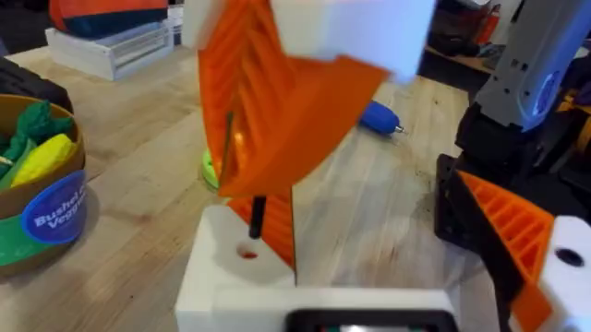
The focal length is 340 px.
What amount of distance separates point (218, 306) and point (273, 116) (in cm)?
5.6

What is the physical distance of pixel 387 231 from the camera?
40.3cm

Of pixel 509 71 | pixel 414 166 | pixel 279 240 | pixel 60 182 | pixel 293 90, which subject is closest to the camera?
pixel 293 90

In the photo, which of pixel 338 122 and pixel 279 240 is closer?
pixel 338 122

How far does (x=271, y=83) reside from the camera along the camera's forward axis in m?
0.103

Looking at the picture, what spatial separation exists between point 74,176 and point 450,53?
1.895m

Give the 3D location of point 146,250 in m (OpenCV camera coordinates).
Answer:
(-0.137, 0.076, 0.315)

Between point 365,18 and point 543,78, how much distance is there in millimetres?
348

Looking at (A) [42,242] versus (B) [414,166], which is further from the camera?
(B) [414,166]

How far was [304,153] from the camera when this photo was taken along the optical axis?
109 mm

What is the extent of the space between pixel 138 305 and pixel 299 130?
24.8 centimetres

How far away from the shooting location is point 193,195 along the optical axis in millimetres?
382

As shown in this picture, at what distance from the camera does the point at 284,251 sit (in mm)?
130

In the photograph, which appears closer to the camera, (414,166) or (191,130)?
(191,130)

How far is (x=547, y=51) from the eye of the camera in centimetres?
32.0

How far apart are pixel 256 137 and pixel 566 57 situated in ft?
1.202

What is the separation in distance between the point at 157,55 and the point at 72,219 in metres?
0.447

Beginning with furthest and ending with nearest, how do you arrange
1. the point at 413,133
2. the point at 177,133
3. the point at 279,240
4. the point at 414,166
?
the point at 413,133, the point at 414,166, the point at 177,133, the point at 279,240

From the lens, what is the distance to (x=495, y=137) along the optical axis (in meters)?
0.383

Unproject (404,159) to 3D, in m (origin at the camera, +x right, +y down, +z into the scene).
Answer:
(0.179, -0.017, 0.540)

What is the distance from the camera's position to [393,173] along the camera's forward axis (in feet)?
1.643

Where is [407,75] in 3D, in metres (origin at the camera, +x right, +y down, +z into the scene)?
(0.032, -0.026, 0.093)

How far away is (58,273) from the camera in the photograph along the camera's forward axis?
11.06 inches
